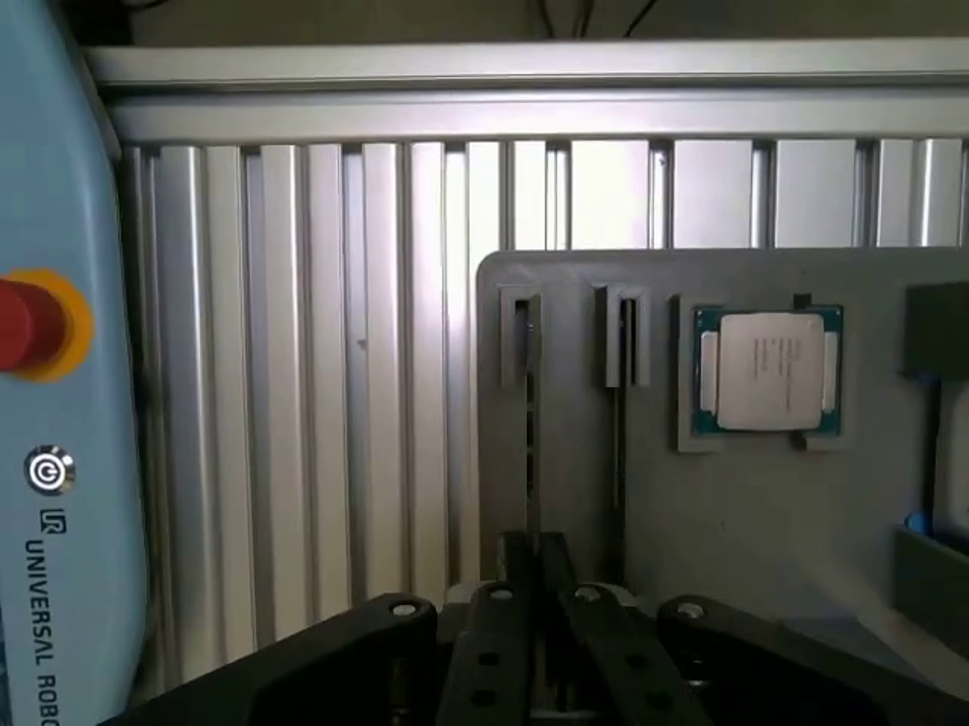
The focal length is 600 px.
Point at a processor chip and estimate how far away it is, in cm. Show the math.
Location: (768, 366)
Edges: (695, 369), (839, 369)
Span in pixels = 839 - 695 = 144 px
Actual span ~ 5.2 cm
Depth = focal length * actual span / span in pixels = 600 * 5.2 / 144 = 21.7 cm
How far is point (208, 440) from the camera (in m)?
0.240
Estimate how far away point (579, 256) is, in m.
0.223
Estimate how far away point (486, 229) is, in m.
0.233
